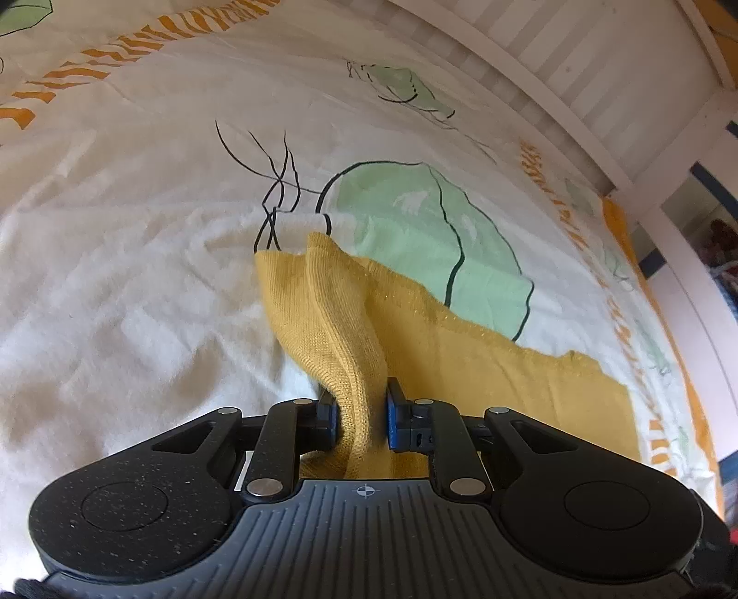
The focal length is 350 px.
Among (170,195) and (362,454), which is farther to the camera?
(170,195)

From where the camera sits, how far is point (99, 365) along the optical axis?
0.340 ft

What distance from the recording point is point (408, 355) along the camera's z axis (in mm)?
181

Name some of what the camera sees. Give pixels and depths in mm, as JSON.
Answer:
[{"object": "white slatted rail", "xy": [577, 83], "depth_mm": 727}, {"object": "bedsheet", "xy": [139, 277], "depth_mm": 133}]

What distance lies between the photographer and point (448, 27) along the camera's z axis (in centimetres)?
65.3

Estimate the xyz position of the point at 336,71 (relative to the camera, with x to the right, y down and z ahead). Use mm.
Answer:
(-46, -381, 453)

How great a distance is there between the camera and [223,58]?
0.301m

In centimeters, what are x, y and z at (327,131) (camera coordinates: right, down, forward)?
(-3.8, -18.0, 31.4)

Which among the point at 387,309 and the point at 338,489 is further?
the point at 387,309

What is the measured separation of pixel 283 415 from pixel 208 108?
26.9cm

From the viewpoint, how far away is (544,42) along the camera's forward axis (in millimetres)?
652

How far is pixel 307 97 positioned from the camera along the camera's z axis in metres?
0.342

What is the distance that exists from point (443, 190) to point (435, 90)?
1.635 ft

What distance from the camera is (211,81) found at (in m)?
0.261

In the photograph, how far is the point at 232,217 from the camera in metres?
0.183

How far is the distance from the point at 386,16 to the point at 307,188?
0.804 meters

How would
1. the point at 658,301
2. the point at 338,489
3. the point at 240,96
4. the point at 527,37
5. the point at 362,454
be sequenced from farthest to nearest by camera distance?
the point at 658,301, the point at 527,37, the point at 240,96, the point at 362,454, the point at 338,489

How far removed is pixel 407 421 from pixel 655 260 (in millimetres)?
1198
